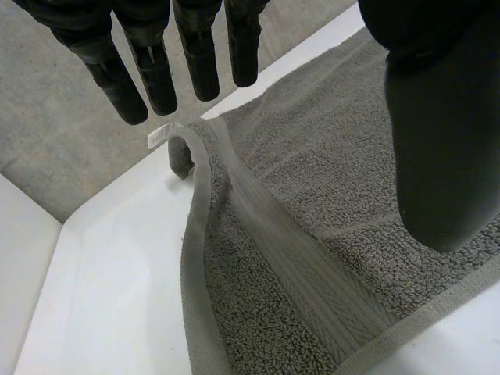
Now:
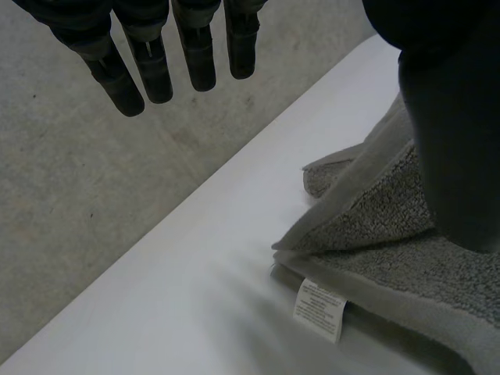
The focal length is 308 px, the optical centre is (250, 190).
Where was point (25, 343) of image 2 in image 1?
[112, 182]
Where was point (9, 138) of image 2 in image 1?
out of view
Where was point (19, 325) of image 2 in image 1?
[107, 165]
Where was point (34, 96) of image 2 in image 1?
out of view
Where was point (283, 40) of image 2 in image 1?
out of view
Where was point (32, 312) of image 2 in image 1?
[117, 156]
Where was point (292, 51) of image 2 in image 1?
out of view
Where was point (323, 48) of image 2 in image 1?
out of view
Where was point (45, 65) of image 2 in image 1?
out of view
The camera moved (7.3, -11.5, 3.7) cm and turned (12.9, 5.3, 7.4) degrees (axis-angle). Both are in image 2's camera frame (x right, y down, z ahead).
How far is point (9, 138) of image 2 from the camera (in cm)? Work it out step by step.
Same point in image 1: out of view, so can't triangulate
Depth ≈ 51.3 cm
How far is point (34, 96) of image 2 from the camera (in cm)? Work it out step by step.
Same point in image 1: out of view, so can't triangulate
Depth ≈ 52.5 cm
